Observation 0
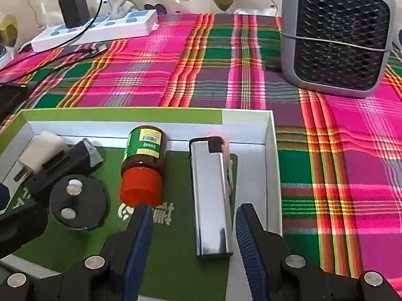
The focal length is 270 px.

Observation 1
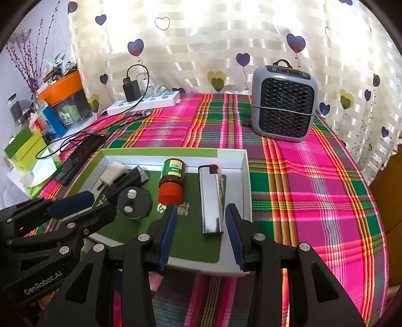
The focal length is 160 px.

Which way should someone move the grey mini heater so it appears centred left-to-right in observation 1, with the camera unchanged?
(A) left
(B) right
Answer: (A)
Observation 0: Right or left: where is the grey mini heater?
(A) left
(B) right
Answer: (B)
